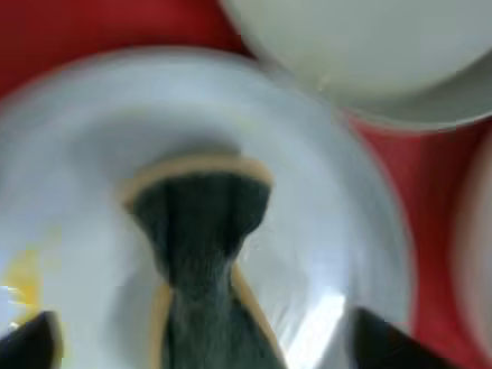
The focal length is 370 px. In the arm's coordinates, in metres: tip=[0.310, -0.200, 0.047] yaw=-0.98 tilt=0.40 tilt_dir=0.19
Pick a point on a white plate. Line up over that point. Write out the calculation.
White plate: pixel (133, 107)
Spot straight below the gripper: (190, 295)
Gap right in the image ≈ -0.019 m
Gap up in the image ≈ 0.066 m
Image right, in the arm's axes = (cos(yaw), sin(yaw)) = (cos(-0.98), sin(-0.98)) = (0.557, -0.830)
Image up, in the arm's axes = (-sin(yaw), cos(yaw)) = (0.830, 0.557)
Move = gap right · image right + gap up · image up = -0.019 · (0.557, -0.830) + 0.066 · (0.830, 0.557) = (0.044, 0.053) m
Target = tip + move = (0.310, -0.200) + (0.044, 0.053) = (0.354, -0.147) m
Distance to move = √(0.044² + 0.053²) = 0.069 m
Lined up to begin with (within 0.02 m)? 0.069 ≥ 0.02, so no
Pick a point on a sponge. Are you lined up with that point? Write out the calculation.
Sponge: pixel (196, 199)
Spot straight below the gripper: (190, 295)
Gap right in the image ≈ 0.001 m
Gap up in the image ≈ 0.033 m
Image right, in the arm's axes = (cos(yaw), sin(yaw)) = (cos(-0.98), sin(-0.98)) = (0.557, -0.830)
Image up, in the arm's axes = (-sin(yaw), cos(yaw)) = (0.830, 0.557)
Move = gap right · image right + gap up · image up = 0.001 · (0.557, -0.830) + 0.033 · (0.830, 0.557) = (0.028, 0.018) m
Target = tip + move = (0.310, -0.200) + (0.028, 0.018) = (0.338, -0.182) m
Distance to move = √(0.028² + 0.018²) = 0.033 m
Lined up (within 0.02 m)? 0.033 ≥ 0.02, so no
